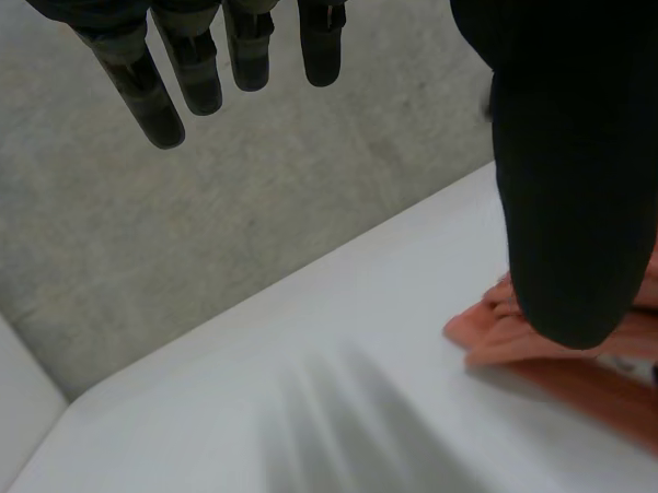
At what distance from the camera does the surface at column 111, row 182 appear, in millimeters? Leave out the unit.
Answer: 608
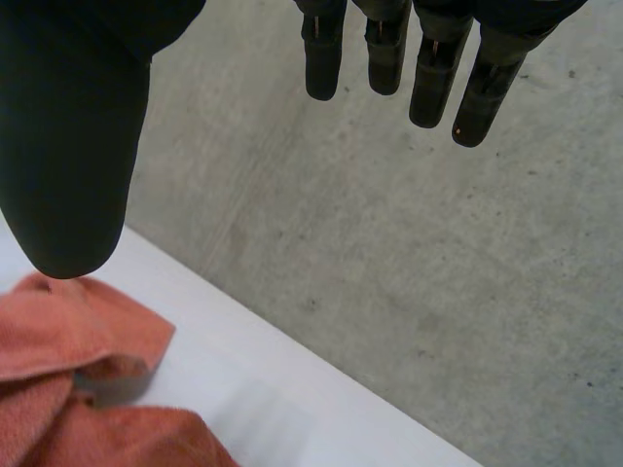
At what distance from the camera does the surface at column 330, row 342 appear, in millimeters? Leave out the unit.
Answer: 682
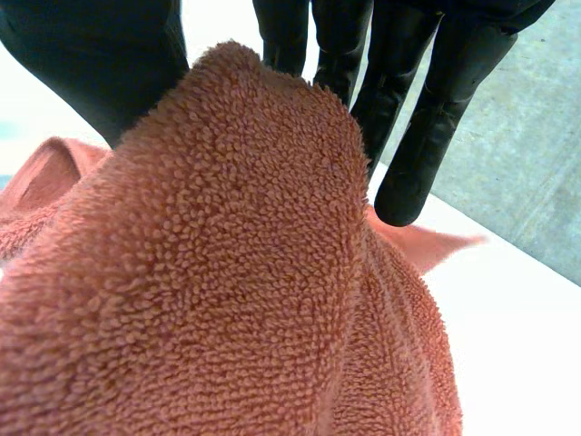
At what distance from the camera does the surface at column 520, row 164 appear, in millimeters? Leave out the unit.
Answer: 623
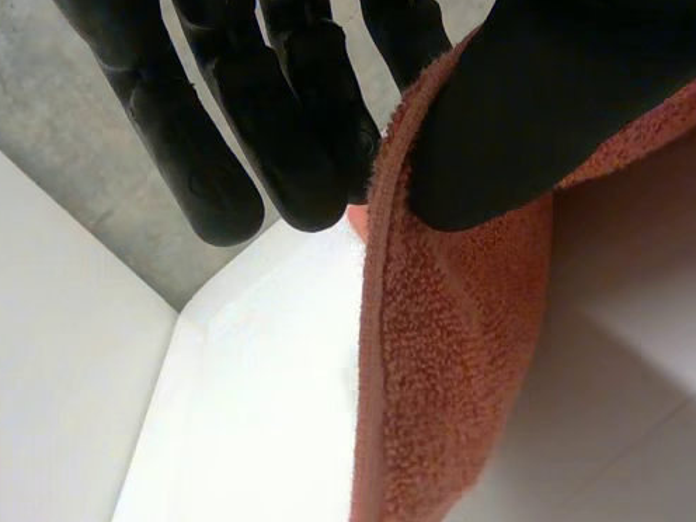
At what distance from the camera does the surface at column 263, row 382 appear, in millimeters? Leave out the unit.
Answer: 371
